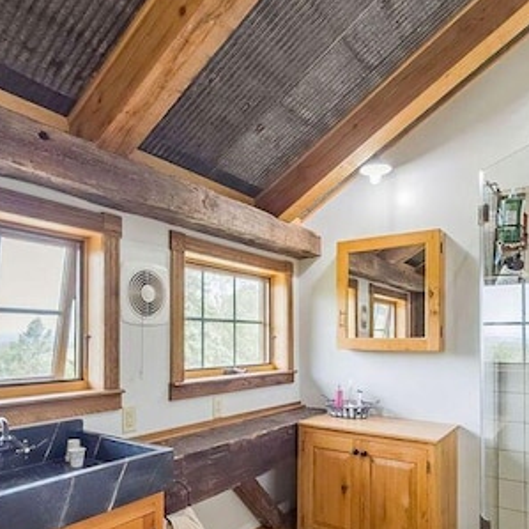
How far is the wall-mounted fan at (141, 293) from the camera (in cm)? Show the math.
Edge pixels: (144, 262), (144, 323)
Actual size ≈ 30.4 cm
Apparent size = 323 - 262 = 61 px
Focal length ≈ 470 px
Distance = focal length × actual size / apparent size = 470 × 30.4 / 61 = 234.2 cm
